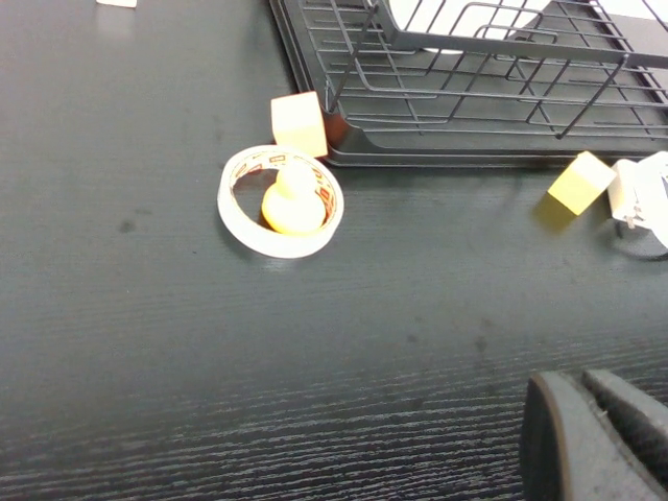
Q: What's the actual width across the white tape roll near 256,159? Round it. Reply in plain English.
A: Around 9 centimetres across.
